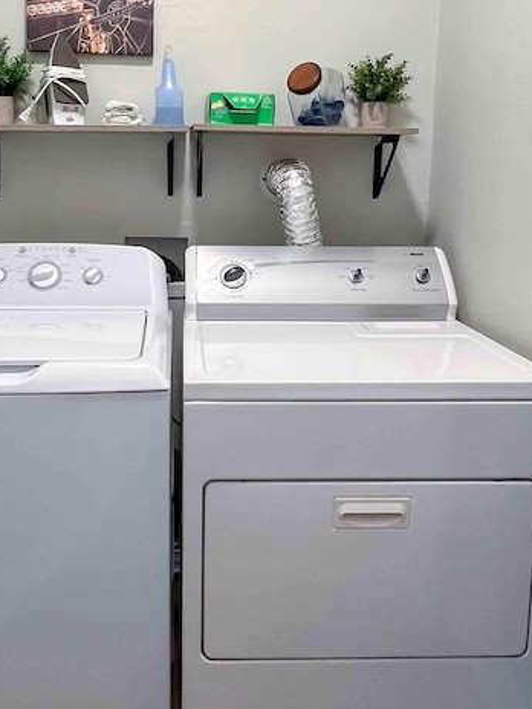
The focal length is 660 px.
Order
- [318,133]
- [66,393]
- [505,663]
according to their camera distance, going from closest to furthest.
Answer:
1. [66,393]
2. [505,663]
3. [318,133]

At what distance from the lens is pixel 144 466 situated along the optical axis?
116cm

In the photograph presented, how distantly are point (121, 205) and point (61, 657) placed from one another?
3.60 feet

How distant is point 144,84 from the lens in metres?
1.69

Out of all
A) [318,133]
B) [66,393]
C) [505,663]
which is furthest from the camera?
[318,133]

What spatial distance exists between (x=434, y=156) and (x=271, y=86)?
19.9 inches

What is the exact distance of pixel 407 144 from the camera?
6.12ft

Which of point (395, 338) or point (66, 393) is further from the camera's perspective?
point (395, 338)

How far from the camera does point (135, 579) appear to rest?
3.99ft

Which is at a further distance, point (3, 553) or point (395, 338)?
point (395, 338)

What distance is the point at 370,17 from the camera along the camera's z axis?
1743mm

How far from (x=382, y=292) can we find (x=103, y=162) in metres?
0.83

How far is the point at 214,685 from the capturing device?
4.29ft

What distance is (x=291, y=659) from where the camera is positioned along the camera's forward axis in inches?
51.5

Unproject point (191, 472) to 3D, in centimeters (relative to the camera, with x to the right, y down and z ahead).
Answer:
(-13, 20, 118)

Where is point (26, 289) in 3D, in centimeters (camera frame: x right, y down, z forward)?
(-56, -15, 150)

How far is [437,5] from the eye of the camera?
176 cm

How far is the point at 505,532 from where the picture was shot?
1.30 metres

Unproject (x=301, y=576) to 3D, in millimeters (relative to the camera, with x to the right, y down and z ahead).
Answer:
(58, 386, 1260)

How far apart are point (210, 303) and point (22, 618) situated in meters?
0.76

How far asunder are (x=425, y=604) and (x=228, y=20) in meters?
1.44

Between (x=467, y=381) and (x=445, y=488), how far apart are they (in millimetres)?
196
